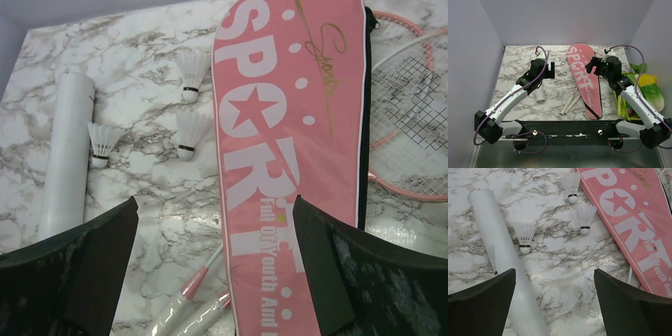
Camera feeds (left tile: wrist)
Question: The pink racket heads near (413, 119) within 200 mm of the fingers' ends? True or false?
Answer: false

